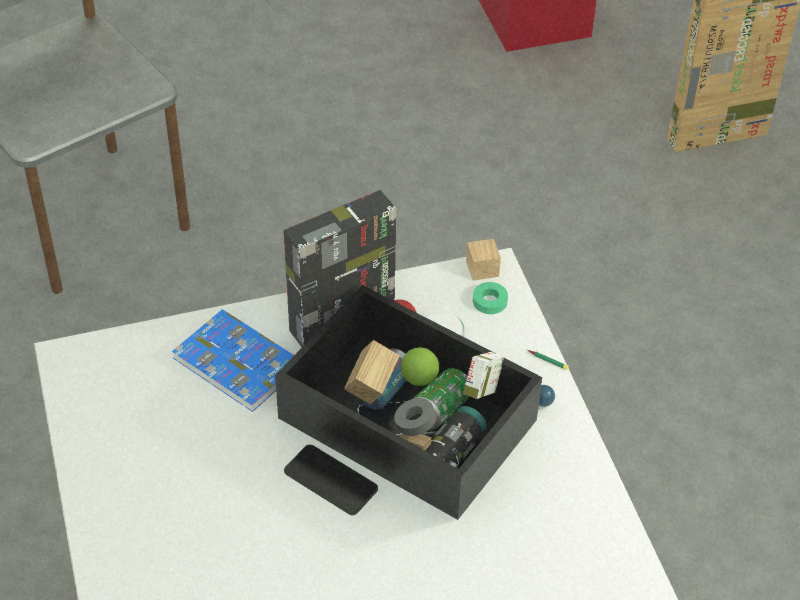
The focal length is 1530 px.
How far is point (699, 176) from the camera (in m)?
4.214
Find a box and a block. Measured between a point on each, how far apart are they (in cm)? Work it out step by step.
Box: pixel (483, 375), depth: about 258.8 cm
Block: pixel (371, 372), depth: about 262.0 cm
Gap across the image: about 19.0 cm
Depth gap = 262.0 - 258.8 = 3.2 cm
Straight-line distance = sqrt(gap across the image^2 + depth gap^2) = sqrt(19.0^2 + 3.2^2) = 19.3 cm
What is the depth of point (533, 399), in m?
2.647
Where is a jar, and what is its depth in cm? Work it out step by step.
Position in the image: (458, 435)
Opposite edges: (444, 424), (472, 447)
Apparent size = sqrt((472 - 444)^2 + (447 - 424)^2) = 36 px
Actual size: about 6.2 cm
Depth = focal length * actual size / apparent size = 1530 * 6.2 / 36 = 263.5 cm
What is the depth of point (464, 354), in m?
2.703
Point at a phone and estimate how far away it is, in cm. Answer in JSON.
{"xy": [331, 479], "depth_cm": 261.9}
